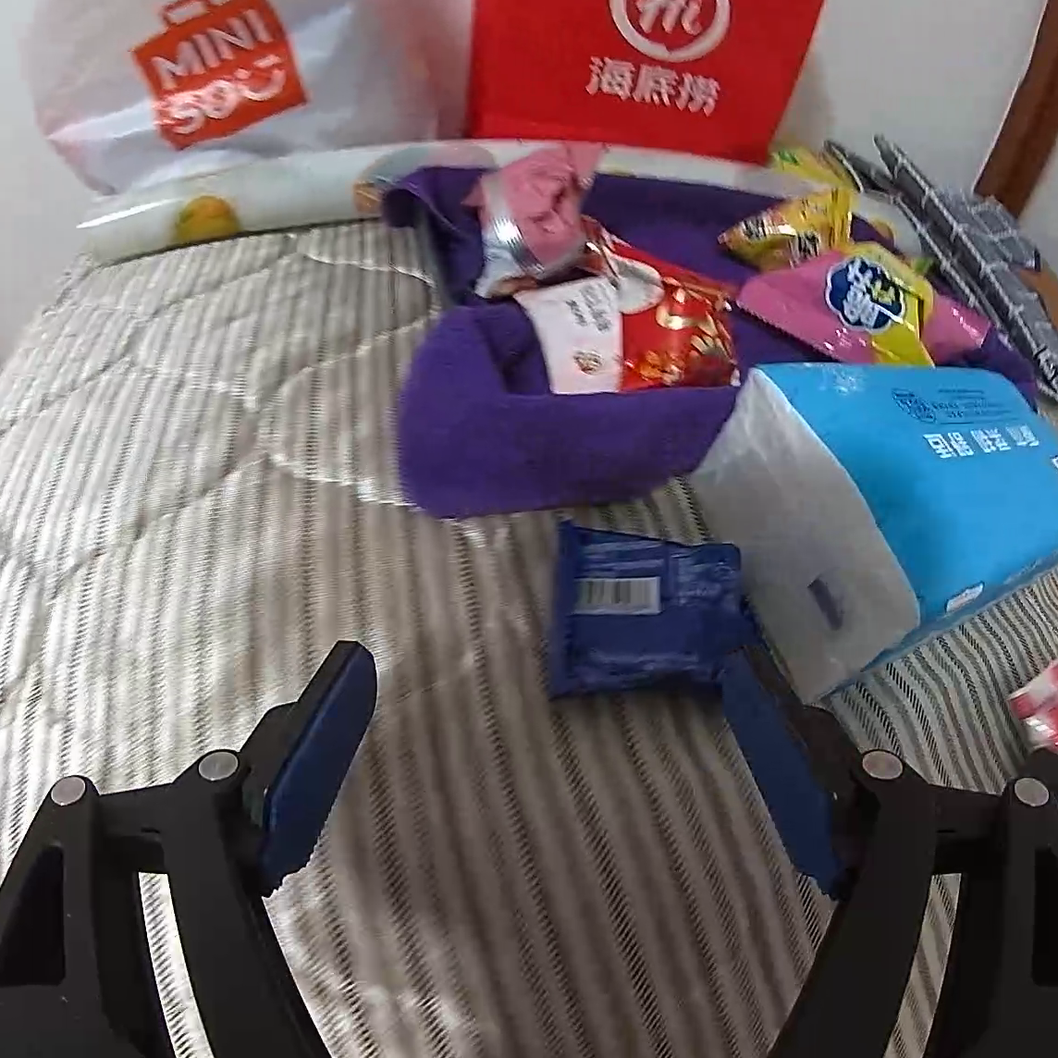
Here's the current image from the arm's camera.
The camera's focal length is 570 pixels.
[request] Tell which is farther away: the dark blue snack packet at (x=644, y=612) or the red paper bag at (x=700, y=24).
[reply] the red paper bag
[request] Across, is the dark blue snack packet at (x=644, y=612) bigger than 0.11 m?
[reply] no
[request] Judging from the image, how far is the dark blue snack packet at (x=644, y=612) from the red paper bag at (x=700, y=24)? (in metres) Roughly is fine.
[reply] about 0.38 m
